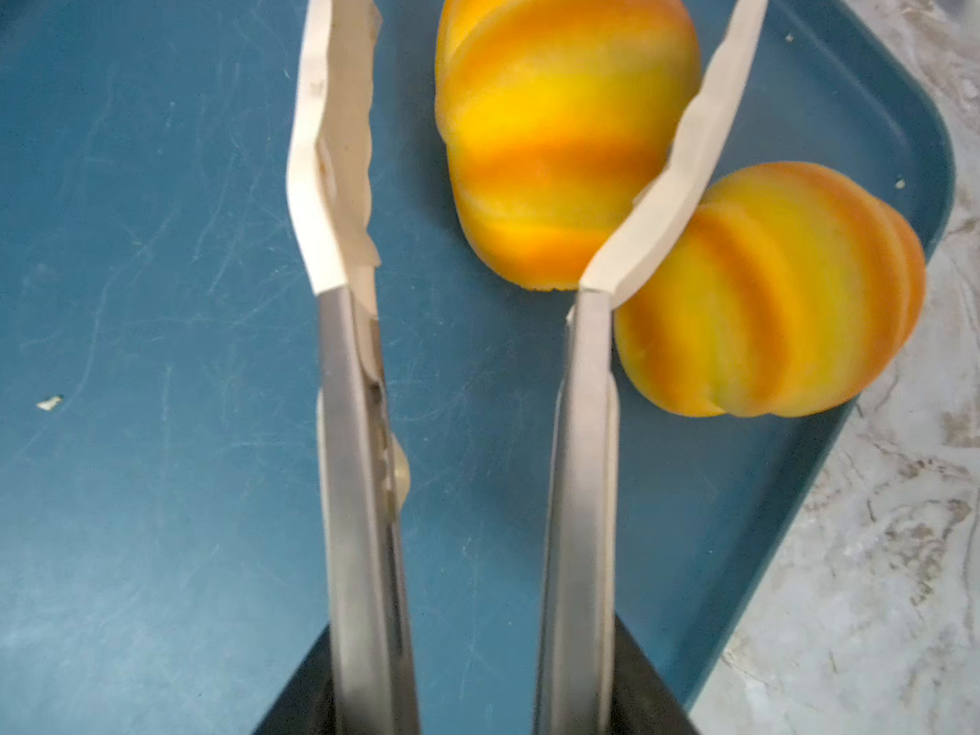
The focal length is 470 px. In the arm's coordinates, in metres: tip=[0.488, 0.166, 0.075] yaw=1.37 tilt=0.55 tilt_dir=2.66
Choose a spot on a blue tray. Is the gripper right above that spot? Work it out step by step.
Blue tray: at (36, 227)
Going straight down, the gripper lands at: (443, 540)
Gap right in the image: about -0.108 m
Gap up in the image: about 0.083 m
Image right, in the arm's axes = (cos(yaw), sin(yaw)) = (cos(1.37), sin(1.37)) = (0.199, 0.980)
Image up, in the arm's axes = (-sin(yaw), cos(yaw)) = (-0.980, 0.199)
Move = gap right * image right + gap up * image up = -0.108 * (0.199, 0.980) + 0.083 * (-0.980, 0.199) = (-0.103, -0.089) m
New position = tip + move = (0.488, 0.166) + (-0.103, -0.089) = (0.385, 0.077) m
Distance to move = sqrt((-0.103)^2 + (-0.089)^2) = 0.136 m
Lined up (within 0.02 m)? 0.136 >= 0.02, so no
